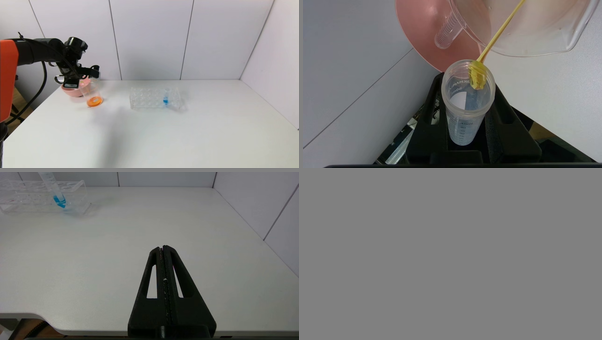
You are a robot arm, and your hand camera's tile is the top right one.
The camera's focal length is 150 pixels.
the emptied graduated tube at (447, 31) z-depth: 22.7 cm
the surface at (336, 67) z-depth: 26.4 cm
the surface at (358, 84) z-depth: 33.0 cm
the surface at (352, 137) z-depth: 40.5 cm
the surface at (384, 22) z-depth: 29.4 cm
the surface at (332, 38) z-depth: 23.1 cm
